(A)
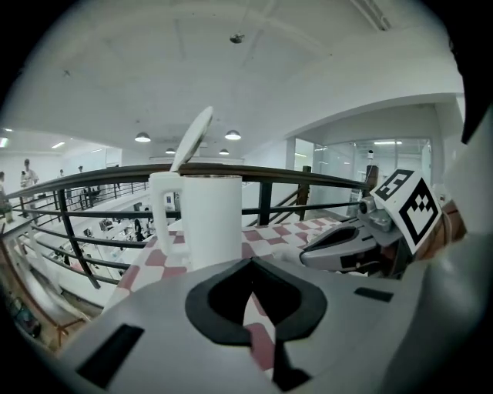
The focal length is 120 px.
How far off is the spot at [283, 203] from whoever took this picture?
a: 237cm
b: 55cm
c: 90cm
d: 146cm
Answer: a
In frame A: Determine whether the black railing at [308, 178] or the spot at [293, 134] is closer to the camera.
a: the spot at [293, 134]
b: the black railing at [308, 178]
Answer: b
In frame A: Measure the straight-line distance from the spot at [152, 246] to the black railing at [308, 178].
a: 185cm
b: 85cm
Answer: b
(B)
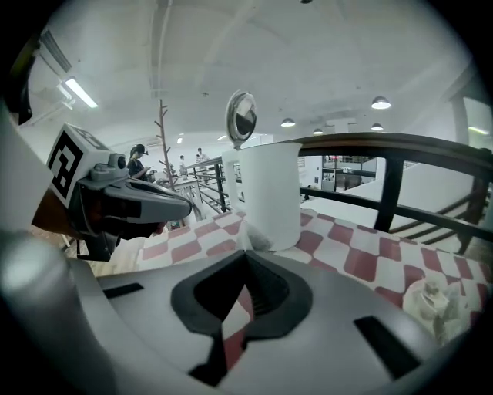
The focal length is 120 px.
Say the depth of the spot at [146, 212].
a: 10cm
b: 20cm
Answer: a
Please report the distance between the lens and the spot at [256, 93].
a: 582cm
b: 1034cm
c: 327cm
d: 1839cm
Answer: c
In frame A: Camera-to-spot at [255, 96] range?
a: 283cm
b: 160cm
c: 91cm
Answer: a
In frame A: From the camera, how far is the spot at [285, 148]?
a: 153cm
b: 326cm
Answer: b
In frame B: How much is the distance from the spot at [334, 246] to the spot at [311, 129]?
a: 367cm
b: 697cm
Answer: b
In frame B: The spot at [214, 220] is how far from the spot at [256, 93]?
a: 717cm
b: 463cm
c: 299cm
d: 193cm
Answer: b
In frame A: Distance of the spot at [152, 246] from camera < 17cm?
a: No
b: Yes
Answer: a
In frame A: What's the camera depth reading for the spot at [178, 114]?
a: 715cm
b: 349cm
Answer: b
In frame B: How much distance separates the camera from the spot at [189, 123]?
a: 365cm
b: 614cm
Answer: a
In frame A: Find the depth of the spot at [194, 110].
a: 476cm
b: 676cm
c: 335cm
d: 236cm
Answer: c
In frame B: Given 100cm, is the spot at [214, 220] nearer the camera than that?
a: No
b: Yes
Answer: b
